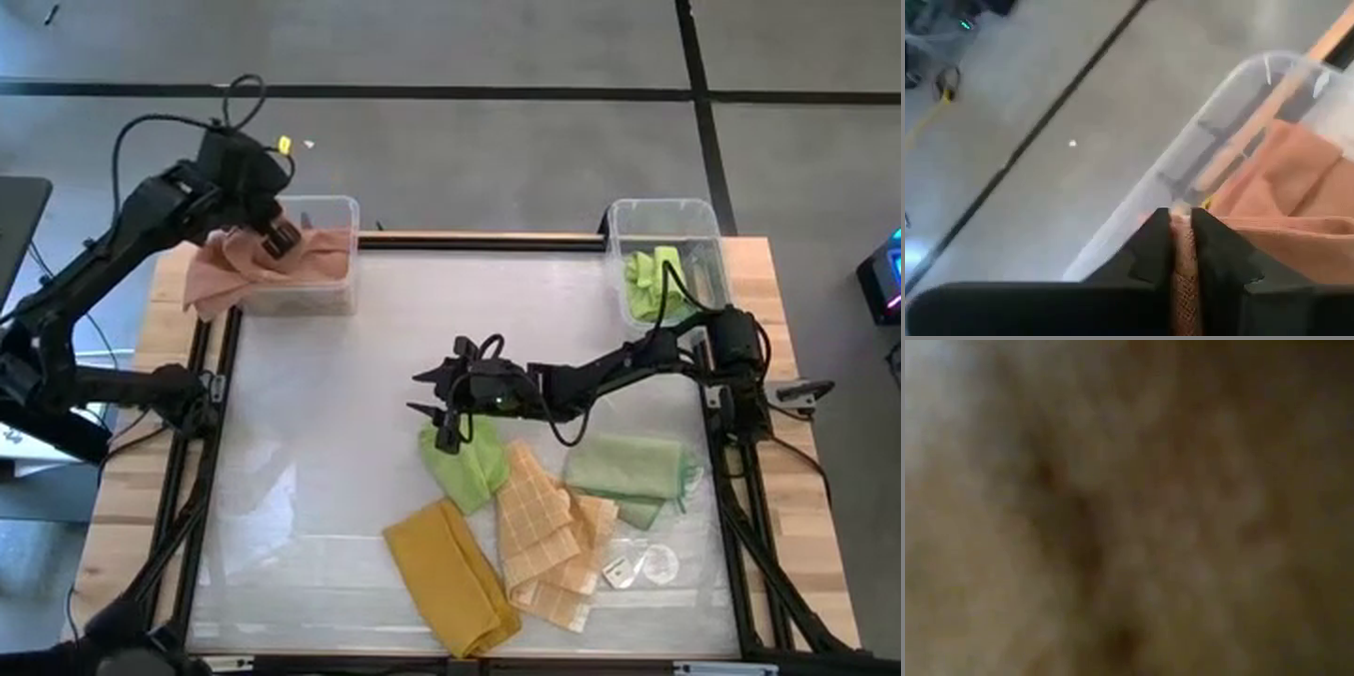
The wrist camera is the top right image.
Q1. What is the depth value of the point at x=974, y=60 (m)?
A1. ~2.460 metres.

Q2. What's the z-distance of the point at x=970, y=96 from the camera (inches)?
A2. ~92.0 inches.

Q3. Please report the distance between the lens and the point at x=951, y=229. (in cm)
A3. ~204.5 centimetres.

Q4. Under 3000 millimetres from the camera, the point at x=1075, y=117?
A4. Yes.

